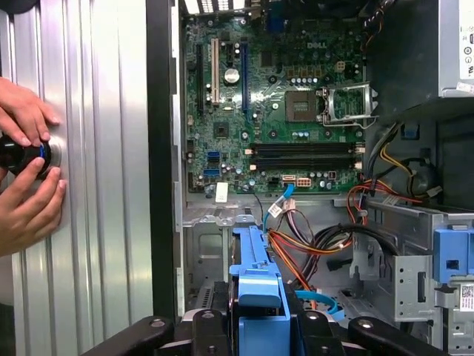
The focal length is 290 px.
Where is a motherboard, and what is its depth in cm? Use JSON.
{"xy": [264, 107], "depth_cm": 40.1}
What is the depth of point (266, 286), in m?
0.120
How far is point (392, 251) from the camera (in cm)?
30.9
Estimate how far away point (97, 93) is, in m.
0.422
